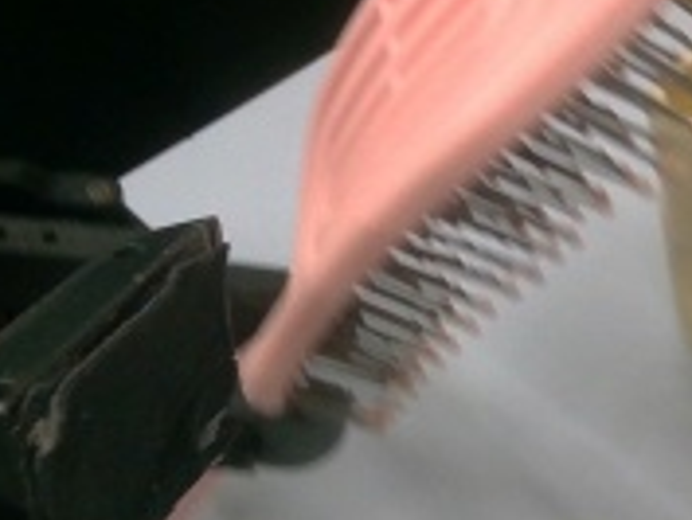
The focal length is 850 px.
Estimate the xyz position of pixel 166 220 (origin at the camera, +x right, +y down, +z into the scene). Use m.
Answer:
(-0.092, -0.021, 0.472)

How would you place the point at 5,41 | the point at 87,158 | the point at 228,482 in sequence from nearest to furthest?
1. the point at 228,482
2. the point at 5,41
3. the point at 87,158

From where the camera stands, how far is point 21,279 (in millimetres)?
200

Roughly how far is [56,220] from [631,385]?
0.639 ft

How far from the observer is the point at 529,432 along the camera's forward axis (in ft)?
0.973

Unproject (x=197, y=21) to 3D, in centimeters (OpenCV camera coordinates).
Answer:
(-19.6, -32.6, 119.5)

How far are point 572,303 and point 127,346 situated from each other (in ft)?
0.908

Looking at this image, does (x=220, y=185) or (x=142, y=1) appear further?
(x=142, y=1)

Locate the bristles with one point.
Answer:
(518, 220)

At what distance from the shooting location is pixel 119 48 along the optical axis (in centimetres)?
116.5

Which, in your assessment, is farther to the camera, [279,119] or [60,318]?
[279,119]

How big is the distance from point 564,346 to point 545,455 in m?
0.047

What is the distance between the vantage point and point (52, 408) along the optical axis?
67mm

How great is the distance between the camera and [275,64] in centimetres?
128.3

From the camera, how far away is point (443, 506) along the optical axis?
0.289 metres

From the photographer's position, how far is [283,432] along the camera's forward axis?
0.178 metres

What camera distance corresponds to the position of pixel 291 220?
43.4cm

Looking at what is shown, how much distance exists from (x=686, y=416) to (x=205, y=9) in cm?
104.0
